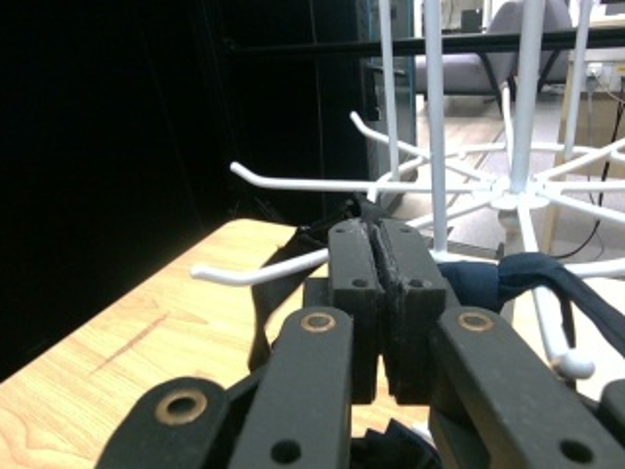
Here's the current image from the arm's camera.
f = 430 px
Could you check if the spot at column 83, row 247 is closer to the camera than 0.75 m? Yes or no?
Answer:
no
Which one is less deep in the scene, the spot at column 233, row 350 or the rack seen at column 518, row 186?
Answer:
the rack seen at column 518, row 186
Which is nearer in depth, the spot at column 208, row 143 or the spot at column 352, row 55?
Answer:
the spot at column 352, row 55
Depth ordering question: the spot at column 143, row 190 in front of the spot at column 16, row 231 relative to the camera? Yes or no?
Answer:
no
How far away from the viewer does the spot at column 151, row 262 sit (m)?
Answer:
1.290 m
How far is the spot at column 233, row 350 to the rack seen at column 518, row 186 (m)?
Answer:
0.305 m
